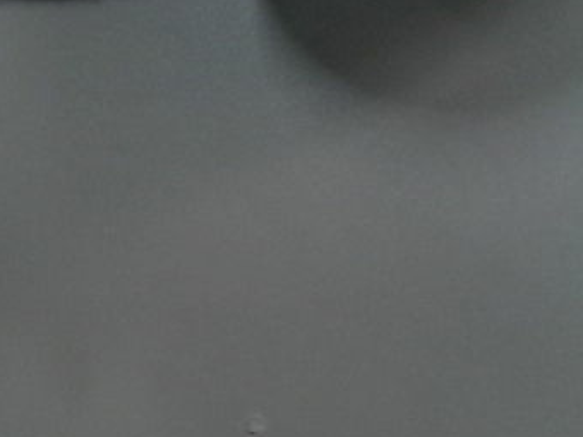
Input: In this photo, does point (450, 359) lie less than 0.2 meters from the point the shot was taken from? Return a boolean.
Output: false
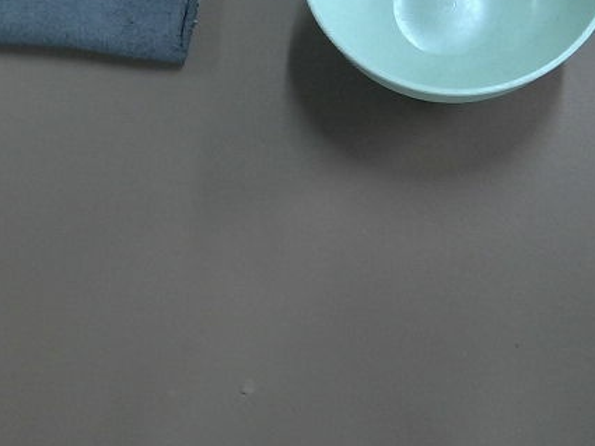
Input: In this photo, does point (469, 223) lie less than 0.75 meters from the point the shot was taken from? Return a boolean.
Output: true
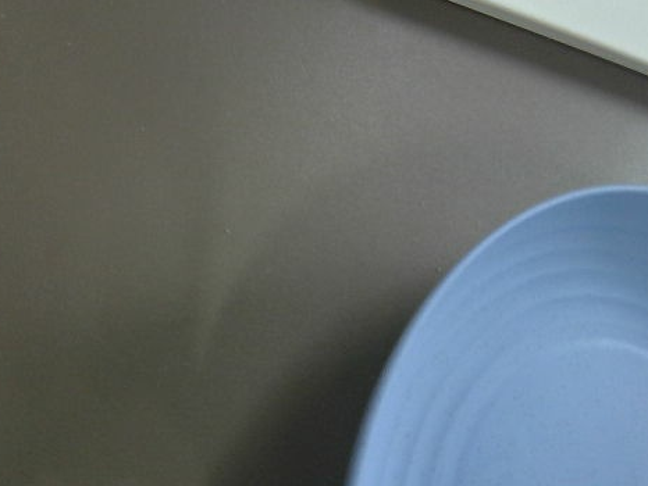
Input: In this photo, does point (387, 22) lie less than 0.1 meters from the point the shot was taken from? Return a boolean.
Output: false
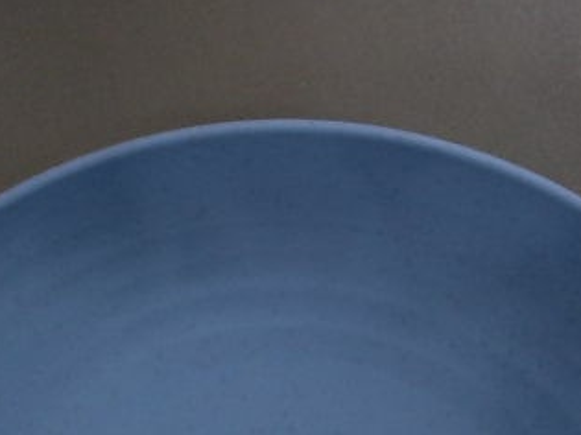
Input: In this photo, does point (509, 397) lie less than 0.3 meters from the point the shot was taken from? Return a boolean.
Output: true
